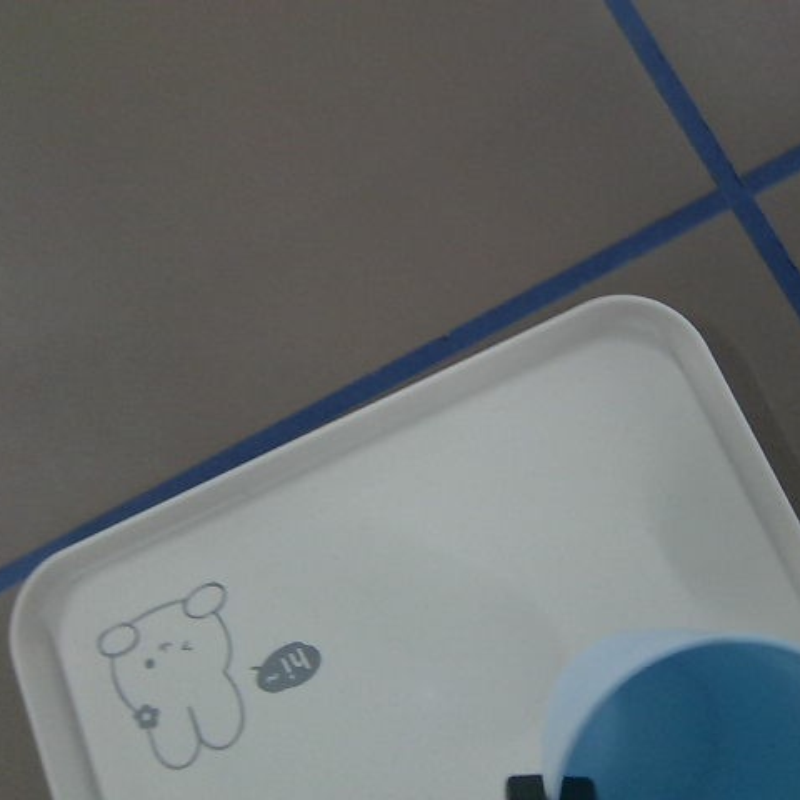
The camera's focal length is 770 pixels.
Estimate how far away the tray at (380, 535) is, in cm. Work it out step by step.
Actual size ≈ 31.6 cm
Opposite edges: (19, 684), (782, 490)
Apparent size = sqrt((782 - 19)^2 + (684 - 490)^2) = 787 px
Depth = focal length * actual size / apparent size = 770 * 31.6 / 787 = 30.9 cm
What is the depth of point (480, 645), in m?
0.302
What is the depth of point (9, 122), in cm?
37.7
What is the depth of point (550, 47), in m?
0.341
